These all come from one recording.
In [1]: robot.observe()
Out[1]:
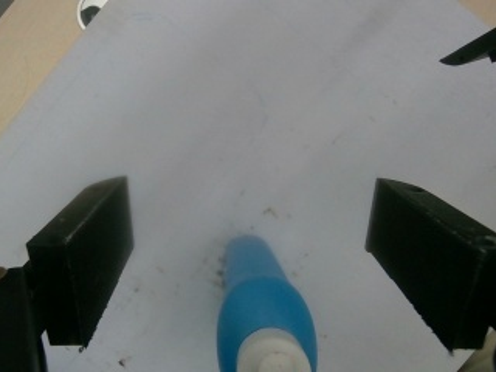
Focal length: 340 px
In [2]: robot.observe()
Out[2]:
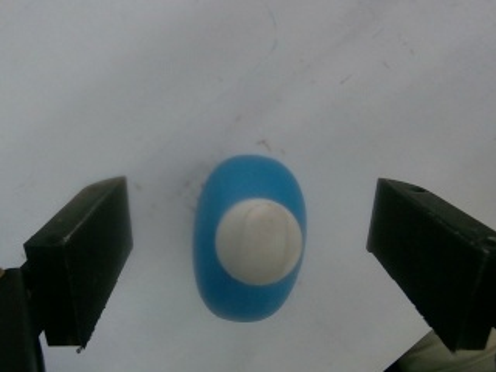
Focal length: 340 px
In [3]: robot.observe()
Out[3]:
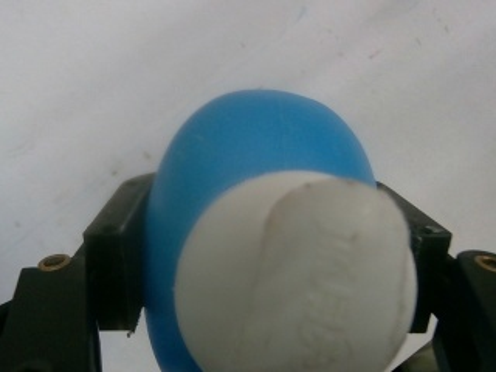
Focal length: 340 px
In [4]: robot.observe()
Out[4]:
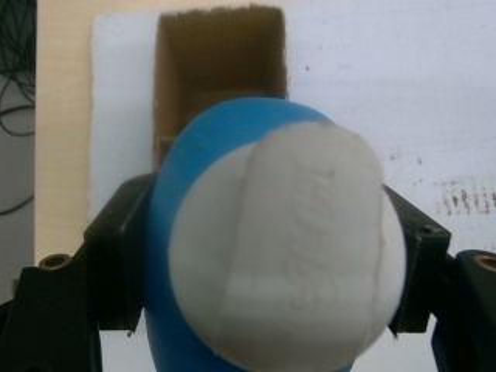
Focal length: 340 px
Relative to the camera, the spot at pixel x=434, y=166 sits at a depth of 42 centimeters.
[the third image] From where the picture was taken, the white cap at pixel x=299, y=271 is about 6 centimeters away.
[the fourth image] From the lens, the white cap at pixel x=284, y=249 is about 6 centimeters away.
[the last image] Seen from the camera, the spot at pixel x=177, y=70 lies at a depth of 35 centimeters.
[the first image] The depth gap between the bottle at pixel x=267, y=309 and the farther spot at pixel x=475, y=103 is 18 centimeters.
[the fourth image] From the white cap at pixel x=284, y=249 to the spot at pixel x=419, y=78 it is 44 centimeters.
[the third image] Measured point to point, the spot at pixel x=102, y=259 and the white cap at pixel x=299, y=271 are 4 centimeters apart.
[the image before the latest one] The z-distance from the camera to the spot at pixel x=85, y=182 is 27 centimeters.
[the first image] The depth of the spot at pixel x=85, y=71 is 33 centimeters.
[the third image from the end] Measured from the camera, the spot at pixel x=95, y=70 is 30 centimeters away.
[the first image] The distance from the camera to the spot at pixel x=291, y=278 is 34 centimeters.
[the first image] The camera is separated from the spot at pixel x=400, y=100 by 35 centimeters.
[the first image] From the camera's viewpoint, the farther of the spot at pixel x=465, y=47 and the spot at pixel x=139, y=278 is the spot at pixel x=139, y=278.
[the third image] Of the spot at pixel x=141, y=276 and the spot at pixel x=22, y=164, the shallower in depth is the spot at pixel x=141, y=276.
